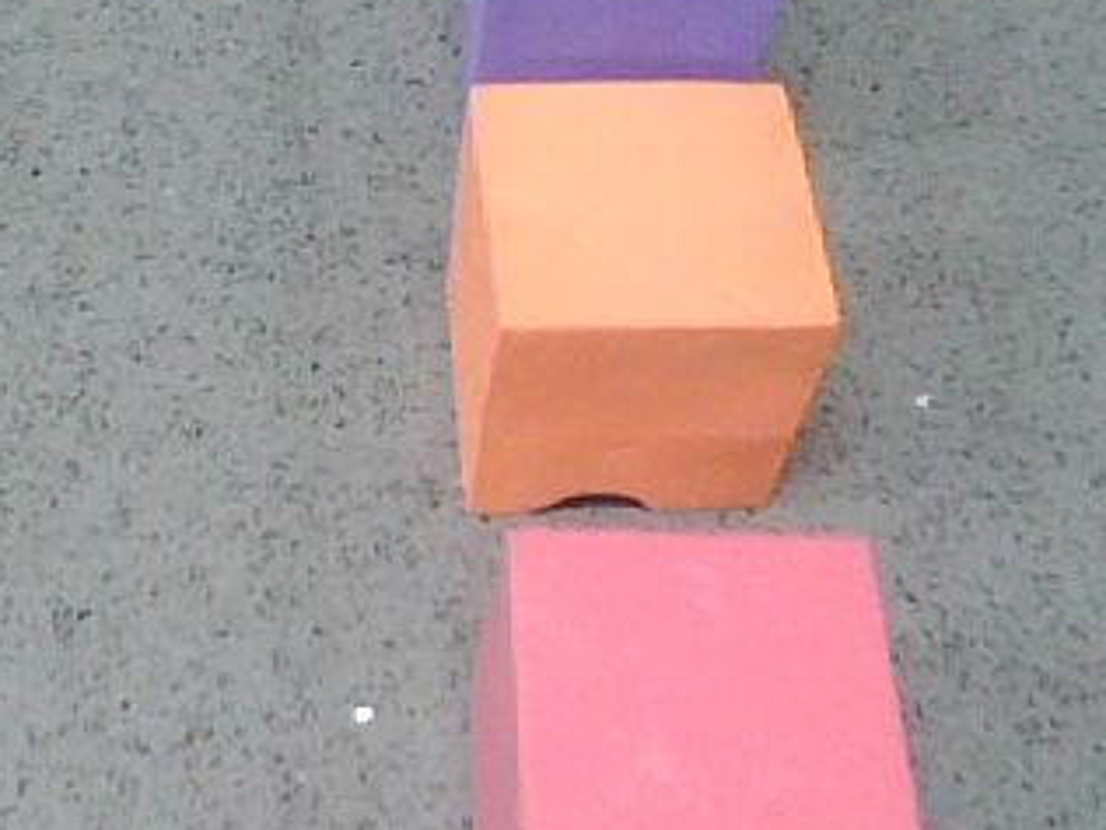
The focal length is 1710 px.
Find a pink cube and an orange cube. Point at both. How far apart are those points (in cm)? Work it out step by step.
Pink cube: at (694, 824), depth ≈ 25.2 cm
Orange cube: at (645, 323), depth ≈ 30.3 cm
Offset across the image ≈ 8.2 cm
Depth offset = 30.3 - 25.2 = 5.1 cm
Distance = √(offset across the image² + depth offset²) = √(8.2² + 5.1²) = 9.7 cm
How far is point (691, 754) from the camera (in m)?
0.26
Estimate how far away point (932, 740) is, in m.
0.33
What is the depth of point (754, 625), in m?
0.27
